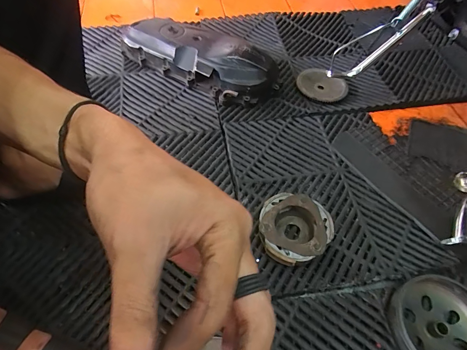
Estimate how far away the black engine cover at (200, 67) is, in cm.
69.2
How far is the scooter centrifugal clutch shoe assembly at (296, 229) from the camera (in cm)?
48.9
